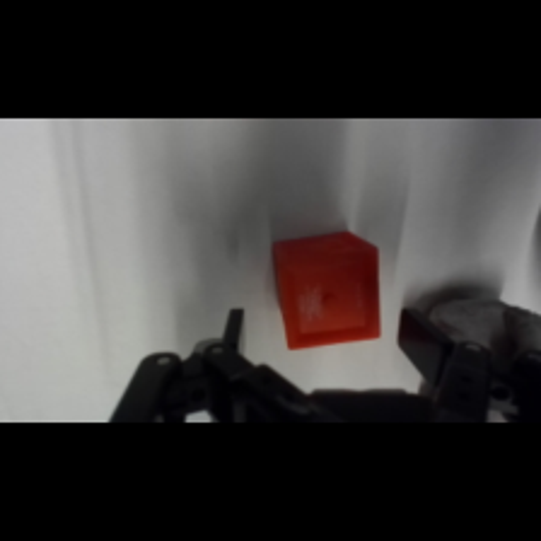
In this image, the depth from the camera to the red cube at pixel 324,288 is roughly 0.16 m.
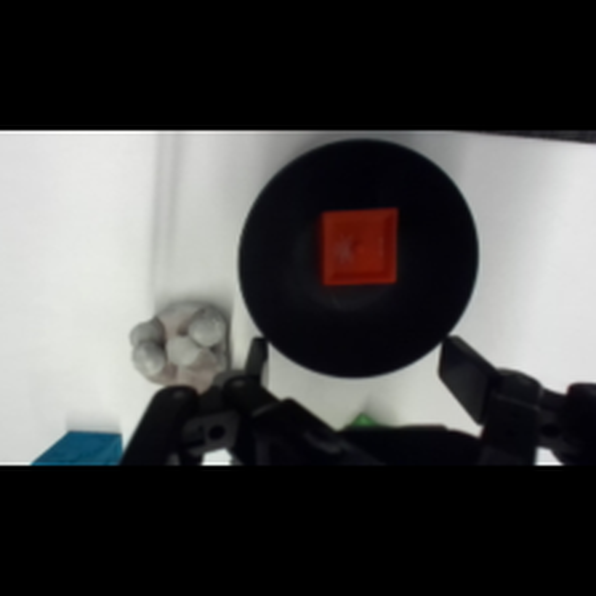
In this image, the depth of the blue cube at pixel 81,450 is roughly 0.30 m.
